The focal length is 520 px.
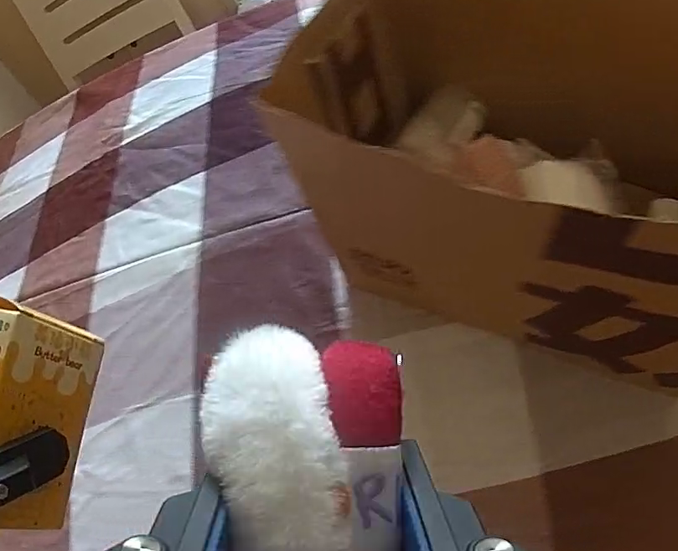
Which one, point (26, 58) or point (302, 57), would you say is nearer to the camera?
point (302, 57)

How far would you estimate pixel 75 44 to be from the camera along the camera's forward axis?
109.3 cm

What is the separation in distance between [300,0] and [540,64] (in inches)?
15.31

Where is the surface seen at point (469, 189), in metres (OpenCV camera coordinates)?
(0.043, -0.028, 0.163)

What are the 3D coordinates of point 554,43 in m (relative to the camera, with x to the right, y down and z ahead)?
(0.123, -0.134, 0.254)

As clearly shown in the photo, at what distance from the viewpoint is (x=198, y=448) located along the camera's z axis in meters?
0.31

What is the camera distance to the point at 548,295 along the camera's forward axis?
21.3 centimetres

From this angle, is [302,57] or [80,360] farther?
[302,57]

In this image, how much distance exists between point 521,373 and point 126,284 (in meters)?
0.31

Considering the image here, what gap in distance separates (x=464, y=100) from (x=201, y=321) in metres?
0.24

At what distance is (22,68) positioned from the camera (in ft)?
3.88

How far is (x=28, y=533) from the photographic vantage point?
1.009ft

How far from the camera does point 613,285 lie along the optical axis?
17.9 centimetres

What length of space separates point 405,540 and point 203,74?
0.55m

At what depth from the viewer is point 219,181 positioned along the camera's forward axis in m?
0.43

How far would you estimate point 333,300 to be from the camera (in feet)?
1.11

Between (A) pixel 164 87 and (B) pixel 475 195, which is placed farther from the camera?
(A) pixel 164 87
